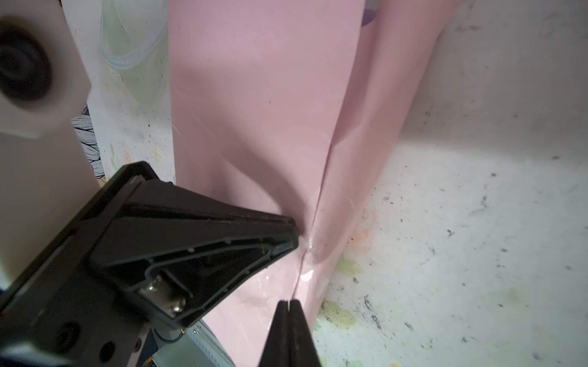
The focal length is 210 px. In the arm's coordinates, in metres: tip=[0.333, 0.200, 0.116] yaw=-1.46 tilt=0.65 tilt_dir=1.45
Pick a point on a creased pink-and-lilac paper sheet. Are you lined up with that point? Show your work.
Creased pink-and-lilac paper sheet: pixel (292, 84)
Going straight down, the gripper lands at: (311, 282)
Offset right in the image: about -0.012 m
Offset up in the image: about 0.092 m
Image right, in the arm's axes = (cos(yaw), sin(yaw)) = (cos(-1.46), sin(-1.46)) = (0.111, -0.994)
Image up, in the arm's axes = (-sin(yaw), cos(yaw)) = (0.994, 0.111)
Move = offset right * image right + offset up * image up = -0.012 * (0.111, -0.994) + 0.092 * (0.994, 0.111) = (0.090, 0.022) m
Target = tip + move = (0.333, 0.200) + (0.090, 0.022) = (0.423, 0.222) m
Distance to move = sqrt(0.090^2 + 0.022^2) = 0.093 m
Lined up (within 0.02 m)? 0.093 >= 0.02, so no
